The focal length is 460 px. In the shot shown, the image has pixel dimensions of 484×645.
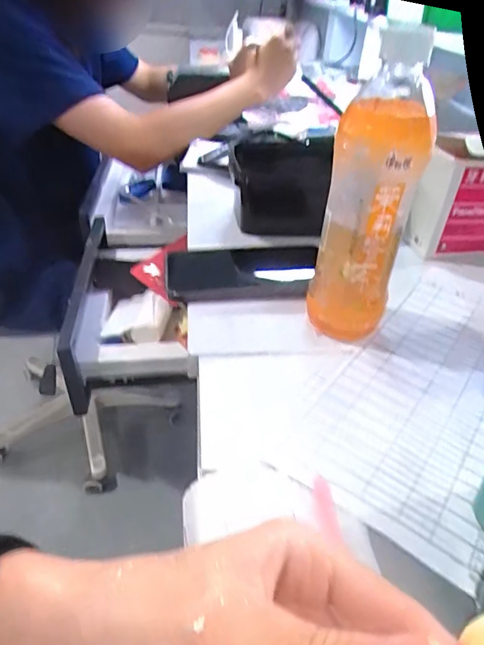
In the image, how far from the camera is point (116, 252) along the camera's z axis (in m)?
0.746

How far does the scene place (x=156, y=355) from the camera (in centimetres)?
57.3

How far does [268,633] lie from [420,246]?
46.7cm

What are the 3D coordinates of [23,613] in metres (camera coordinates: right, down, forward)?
(-0.071, 0.094, 0.150)

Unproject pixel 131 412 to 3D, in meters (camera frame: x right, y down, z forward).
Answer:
(-0.329, 0.268, 1.368)

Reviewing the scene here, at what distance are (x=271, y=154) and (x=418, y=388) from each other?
35.8 cm

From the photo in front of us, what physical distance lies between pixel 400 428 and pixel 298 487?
0.288 ft

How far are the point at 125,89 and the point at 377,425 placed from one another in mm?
1041

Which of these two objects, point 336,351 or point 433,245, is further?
point 433,245

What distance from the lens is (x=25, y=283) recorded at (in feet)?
2.993

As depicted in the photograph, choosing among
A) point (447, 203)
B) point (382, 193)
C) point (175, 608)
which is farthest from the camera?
point (447, 203)

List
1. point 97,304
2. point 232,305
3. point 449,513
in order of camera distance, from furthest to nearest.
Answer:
point 97,304 > point 232,305 > point 449,513

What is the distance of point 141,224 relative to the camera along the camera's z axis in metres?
0.842

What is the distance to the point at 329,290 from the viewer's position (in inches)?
14.16

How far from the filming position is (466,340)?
398 mm

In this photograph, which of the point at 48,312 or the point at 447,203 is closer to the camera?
the point at 447,203

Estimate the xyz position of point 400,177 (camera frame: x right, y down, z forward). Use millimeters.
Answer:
(103, -95, 301)

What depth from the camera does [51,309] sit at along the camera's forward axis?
37.25 inches

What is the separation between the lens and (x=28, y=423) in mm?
1241

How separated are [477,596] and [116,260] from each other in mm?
638

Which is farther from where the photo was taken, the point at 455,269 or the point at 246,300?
the point at 455,269

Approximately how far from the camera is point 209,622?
0.374 ft

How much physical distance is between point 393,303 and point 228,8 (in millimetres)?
2481
